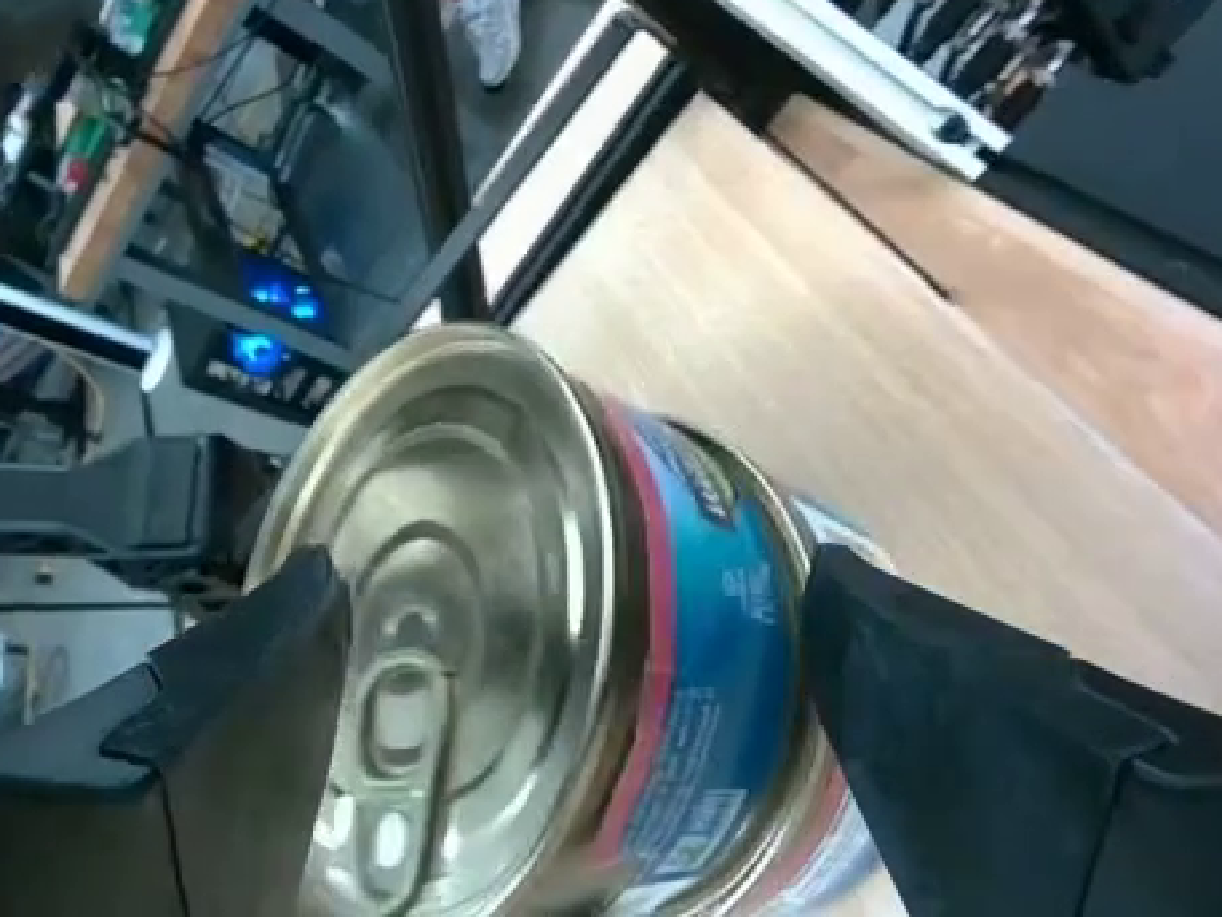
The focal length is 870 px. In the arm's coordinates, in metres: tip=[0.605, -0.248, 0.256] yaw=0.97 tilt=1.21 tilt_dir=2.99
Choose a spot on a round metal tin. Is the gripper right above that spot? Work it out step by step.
Round metal tin: pixel (445, 479)
Where the gripper would land: (572, 595)
Gap right in the image ≈ -0.007 m
Gap up in the image ≈ 0.014 m
Image right, in the arm's axes = (cos(yaw), sin(yaw)) = (cos(0.97), sin(0.97)) = (0.565, 0.825)
Image up, in the arm's axes = (-sin(yaw), cos(yaw)) = (-0.825, 0.565)
Move = gap right · image right + gap up · image up = -0.007 · (0.565, 0.825) + 0.014 · (-0.825, 0.565) = (-0.016, 0.002) m
Target = tip + move = (0.605, -0.248) + (-0.016, 0.002) = (0.589, -0.246) m
Distance to move = √((-0.016)² + 0.002²) = 0.016 m
Lined up (within 0.02 m)? 0.016 < 0.02, so yes
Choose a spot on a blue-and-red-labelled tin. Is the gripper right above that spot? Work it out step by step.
Blue-and-red-labelled tin: pixel (581, 765)
Where the gripper would land: (572, 595)
Gap right in the image ≈ 0.005 m
Gap up in the image ≈ -0.025 m
Image right, in the arm's axes = (cos(yaw), sin(yaw)) = (cos(0.97), sin(0.97)) = (0.565, 0.825)
Image up, in the arm's axes = (-sin(yaw), cos(yaw)) = (-0.825, 0.565)
Move = gap right · image right + gap up · image up = 0.005 · (0.565, 0.825) + (-0.025) · (-0.825, 0.565) = (0.023, -0.010) m
Target = tip + move = (0.605, -0.248) + (0.023, -0.010) = (0.628, -0.258) m
Distance to move = √(0.023² + (-0.010)²) = 0.025 m
Lined up (within 0.02 m)? 0.025 ≥ 0.02, so no
